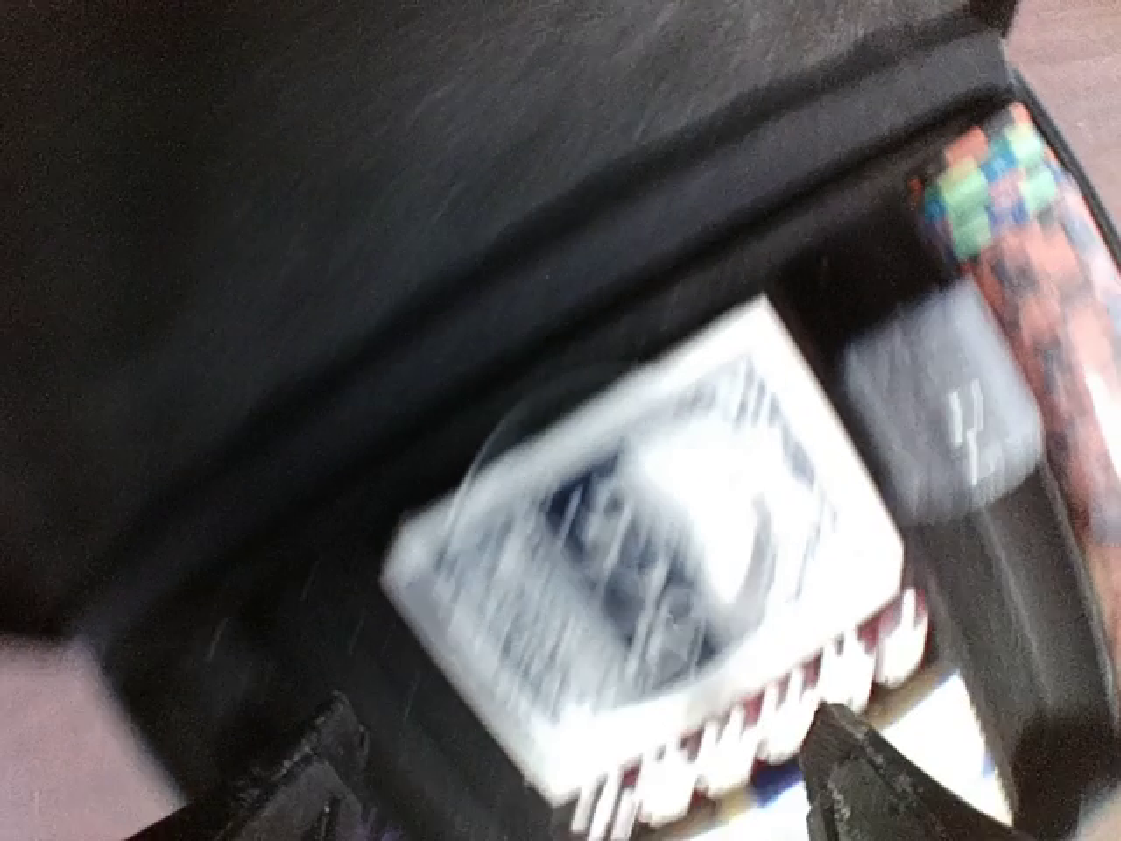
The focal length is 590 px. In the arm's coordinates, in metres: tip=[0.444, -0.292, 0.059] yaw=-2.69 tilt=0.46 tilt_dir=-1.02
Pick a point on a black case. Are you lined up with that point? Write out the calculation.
Black case: pixel (312, 232)
Going straight down, the gripper lands at: (585, 697)
Gap right in the picture ≈ -0.042 m
Gap up in the picture ≈ 0.084 m
Picture right, in the arm's axes = (cos(yaw), sin(yaw)) = (cos(-2.69), sin(-2.69)) = (-0.900, -0.436)
Picture up, in the arm's axes = (-sin(yaw), cos(yaw)) = (0.436, -0.900)
Move = gap right · picture right + gap up · picture up = -0.042 · (-0.900, -0.436) + 0.084 · (0.436, -0.900) = (0.074, -0.057) m
New position = tip + move = (0.444, -0.292) + (0.074, -0.057) = (0.518, -0.349) m
Distance to move = √(0.074² + (-0.057)²) = 0.093 m
Lined up (within 0.02 m)? 0.093 ≥ 0.02, so no
